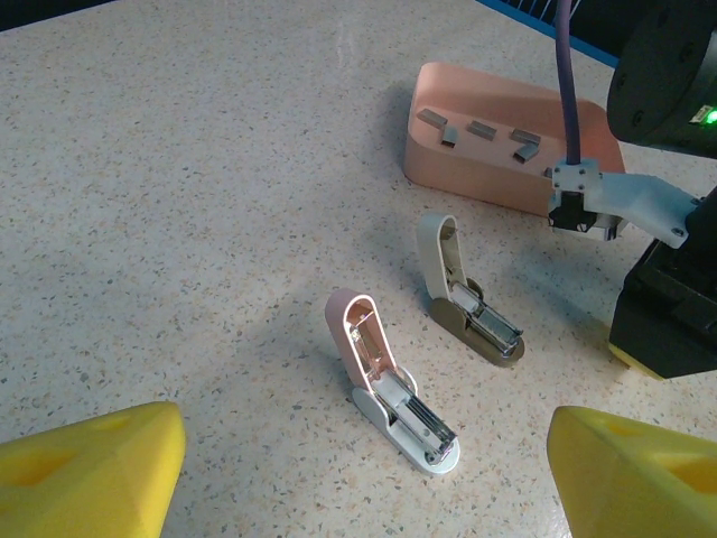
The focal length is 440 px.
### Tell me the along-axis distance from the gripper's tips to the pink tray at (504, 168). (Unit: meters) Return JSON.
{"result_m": 0.259}

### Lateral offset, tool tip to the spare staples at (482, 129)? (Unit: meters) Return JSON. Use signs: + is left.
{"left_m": -0.110}

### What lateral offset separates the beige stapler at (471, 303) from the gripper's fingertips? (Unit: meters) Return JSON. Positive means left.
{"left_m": -0.068}

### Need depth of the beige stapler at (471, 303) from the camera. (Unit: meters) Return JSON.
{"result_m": 0.281}

